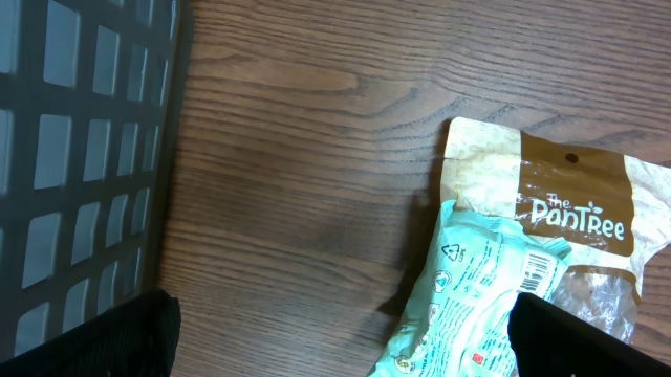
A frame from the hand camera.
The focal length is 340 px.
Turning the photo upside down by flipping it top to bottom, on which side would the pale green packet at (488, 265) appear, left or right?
right
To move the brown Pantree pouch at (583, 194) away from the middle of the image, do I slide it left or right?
right
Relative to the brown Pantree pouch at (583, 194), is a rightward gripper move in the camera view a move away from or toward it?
toward
